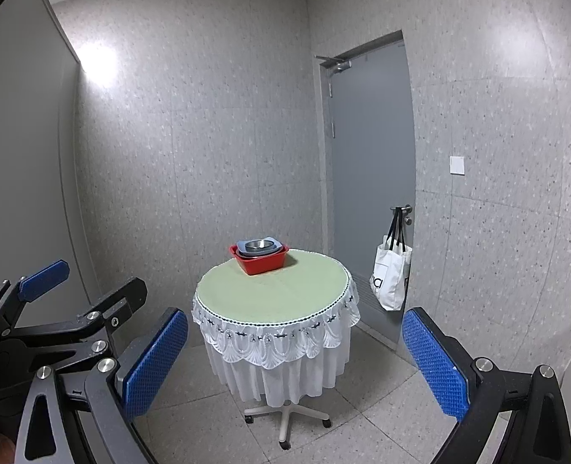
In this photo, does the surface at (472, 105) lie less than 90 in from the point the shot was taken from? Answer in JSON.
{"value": true}
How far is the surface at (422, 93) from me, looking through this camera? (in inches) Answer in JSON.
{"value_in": 45}
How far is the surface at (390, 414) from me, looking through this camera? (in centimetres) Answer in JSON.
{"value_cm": 108}
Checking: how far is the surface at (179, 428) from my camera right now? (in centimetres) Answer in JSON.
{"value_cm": 104}
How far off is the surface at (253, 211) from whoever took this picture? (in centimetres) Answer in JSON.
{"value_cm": 190}
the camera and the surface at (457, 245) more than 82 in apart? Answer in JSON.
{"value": false}
